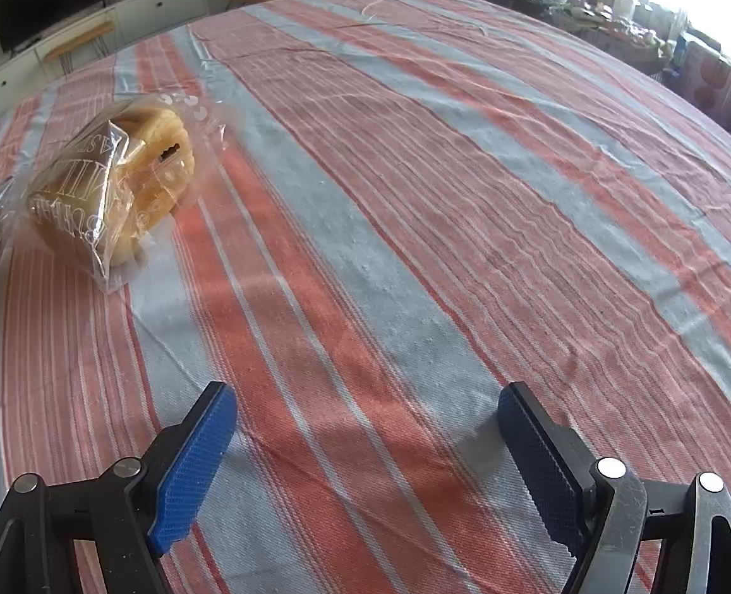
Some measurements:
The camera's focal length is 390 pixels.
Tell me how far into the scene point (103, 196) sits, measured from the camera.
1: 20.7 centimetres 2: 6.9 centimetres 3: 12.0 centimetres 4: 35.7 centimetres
3
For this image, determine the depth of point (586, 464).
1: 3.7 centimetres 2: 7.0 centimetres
2
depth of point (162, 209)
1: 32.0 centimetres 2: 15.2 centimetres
2
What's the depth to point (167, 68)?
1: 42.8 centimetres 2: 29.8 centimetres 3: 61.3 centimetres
2
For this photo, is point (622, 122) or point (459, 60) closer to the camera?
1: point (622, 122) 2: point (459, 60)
1
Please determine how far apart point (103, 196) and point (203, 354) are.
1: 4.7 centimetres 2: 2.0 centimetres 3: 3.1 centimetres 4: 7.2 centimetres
4
